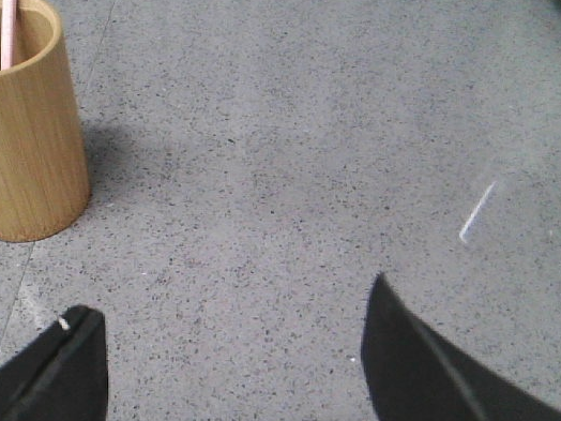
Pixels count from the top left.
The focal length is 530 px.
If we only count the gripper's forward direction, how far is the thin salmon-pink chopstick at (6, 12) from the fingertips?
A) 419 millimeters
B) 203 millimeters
B)
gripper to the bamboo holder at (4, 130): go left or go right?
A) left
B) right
A)
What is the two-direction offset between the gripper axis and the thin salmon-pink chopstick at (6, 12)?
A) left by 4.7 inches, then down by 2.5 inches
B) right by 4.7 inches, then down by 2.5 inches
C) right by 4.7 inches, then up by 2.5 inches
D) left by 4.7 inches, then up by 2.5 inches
D)
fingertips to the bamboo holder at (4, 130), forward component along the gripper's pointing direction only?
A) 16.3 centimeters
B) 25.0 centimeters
A)
